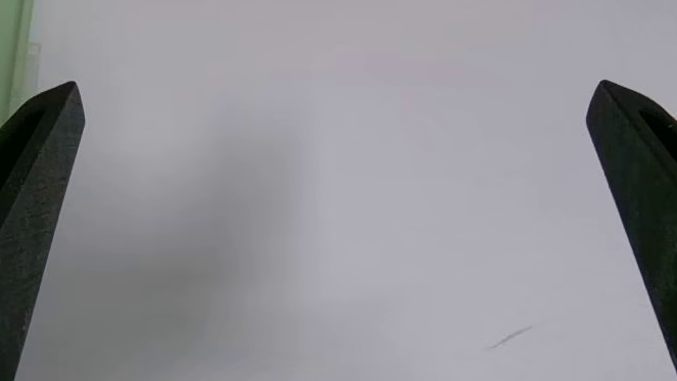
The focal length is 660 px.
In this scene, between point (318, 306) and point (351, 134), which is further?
point (351, 134)

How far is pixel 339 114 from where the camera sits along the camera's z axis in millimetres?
289

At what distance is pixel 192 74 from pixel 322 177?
0.071m

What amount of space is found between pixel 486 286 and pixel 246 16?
15.5 centimetres

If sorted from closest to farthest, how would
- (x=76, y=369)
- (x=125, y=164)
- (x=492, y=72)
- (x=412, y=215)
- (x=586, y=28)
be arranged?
(x=76, y=369) → (x=125, y=164) → (x=412, y=215) → (x=492, y=72) → (x=586, y=28)

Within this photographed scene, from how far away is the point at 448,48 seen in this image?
0.313 m

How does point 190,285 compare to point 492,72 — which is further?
point 492,72

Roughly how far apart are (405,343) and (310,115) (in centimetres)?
10.0

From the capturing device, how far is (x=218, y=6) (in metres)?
0.289

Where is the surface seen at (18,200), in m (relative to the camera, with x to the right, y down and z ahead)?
(-0.043, 0.001, 0.087)

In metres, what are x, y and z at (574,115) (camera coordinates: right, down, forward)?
(0.109, -0.036, 0.319)

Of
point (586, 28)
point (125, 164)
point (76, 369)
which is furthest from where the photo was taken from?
point (586, 28)

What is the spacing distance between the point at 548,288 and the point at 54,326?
0.197 m

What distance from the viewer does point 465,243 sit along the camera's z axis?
286 mm

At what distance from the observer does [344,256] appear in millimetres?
271

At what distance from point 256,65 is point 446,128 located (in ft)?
0.292

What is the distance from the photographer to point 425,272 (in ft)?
0.911

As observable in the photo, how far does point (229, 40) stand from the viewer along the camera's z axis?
0.285m

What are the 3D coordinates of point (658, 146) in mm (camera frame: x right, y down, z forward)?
(48, -7, 104)

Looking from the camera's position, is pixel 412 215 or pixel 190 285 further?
pixel 412 215

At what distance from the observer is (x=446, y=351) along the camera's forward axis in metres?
0.270

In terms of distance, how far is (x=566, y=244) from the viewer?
29.8 cm

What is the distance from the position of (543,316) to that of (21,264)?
0.778ft
